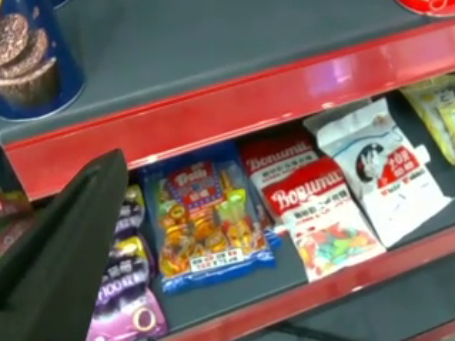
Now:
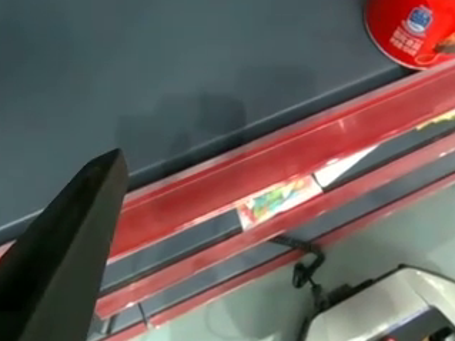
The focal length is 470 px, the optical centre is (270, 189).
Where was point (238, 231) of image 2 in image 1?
[306, 283]
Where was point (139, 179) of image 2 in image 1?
[222, 73]
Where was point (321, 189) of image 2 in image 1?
[385, 249]
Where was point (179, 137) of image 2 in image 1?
[253, 52]
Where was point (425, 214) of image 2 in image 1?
out of view
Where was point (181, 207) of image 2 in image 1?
[252, 102]
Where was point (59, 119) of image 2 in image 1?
[172, 44]
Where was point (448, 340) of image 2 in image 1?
out of view
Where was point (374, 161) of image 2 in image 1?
[437, 226]
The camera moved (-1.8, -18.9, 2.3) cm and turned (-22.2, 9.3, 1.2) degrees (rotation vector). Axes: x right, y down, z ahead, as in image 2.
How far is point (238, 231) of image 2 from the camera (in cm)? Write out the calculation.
In image 1: (306, 283)
Lens distortion: small
Corrected for the turn = (306, 283) rotated by (22.2, -9.3, -1.2) degrees = (229, 98)
Disparity in y = 98 - 231 = -133 px
Pixels from centre = 98 - 189 = -91 px
Depth = (focal length × move down - pixels from centre × move ahead) / disparity = (470 × (-18.9) - (-91) × 2.3) / (-133) = (-8883 - (-209.3)) / (-133) = -8673.7 / (-133) = 65.2 cm
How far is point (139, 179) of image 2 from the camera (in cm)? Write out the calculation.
In image 1: (222, 73)
Lens distortion: small
Corrected for the turn = (222, 73) rotated by (22.2, -9.3, -1.2) degrees = (118, -160)
Disparity in y = -160 - 179 = -339 px
Pixels from centre = -160 - 189 = -349 px
Depth = (focal length × move down - pixels from centre × move ahead) / disparity = (470 × (-18.9) - (-349) × 2.3) / (-339) = (-8883 - (-802.7)) / (-339) = -8080.3 / (-339) = 23.8 cm
